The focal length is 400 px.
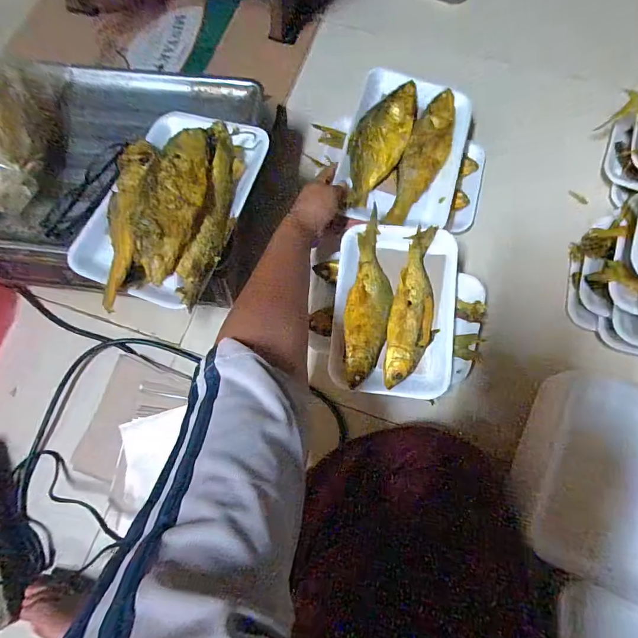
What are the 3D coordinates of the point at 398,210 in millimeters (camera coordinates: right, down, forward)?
(97, -134, 497)

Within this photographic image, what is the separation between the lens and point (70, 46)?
26.07 inches

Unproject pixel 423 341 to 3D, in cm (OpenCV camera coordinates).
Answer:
(11.3, 2.5, 43.7)

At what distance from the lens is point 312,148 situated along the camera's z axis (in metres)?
0.58

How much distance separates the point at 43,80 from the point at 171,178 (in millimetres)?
266

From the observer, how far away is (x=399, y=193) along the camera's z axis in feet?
1.64

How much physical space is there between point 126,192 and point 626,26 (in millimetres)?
800

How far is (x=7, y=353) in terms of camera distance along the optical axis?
53.7cm

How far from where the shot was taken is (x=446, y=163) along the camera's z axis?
1.687 feet

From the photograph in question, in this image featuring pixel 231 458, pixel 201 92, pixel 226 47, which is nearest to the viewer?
pixel 231 458

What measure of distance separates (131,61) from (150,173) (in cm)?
42.4

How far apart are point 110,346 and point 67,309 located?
82 mm

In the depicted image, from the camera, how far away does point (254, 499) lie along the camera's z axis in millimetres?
193

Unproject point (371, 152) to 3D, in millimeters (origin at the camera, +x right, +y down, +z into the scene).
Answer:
(68, -212, 514)

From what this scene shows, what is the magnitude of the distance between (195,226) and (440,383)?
11.64 inches

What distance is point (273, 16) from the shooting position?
64.6 cm

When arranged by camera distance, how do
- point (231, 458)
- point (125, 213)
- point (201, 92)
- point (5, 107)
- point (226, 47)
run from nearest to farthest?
point (231, 458) → point (125, 213) → point (5, 107) → point (201, 92) → point (226, 47)

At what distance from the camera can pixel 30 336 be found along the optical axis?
552mm

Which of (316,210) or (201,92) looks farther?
(201,92)

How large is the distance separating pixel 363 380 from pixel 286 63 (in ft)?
1.87

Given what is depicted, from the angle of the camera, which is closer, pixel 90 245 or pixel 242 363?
pixel 242 363

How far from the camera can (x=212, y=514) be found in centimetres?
18.2

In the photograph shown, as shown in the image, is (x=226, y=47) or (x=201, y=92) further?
(x=226, y=47)
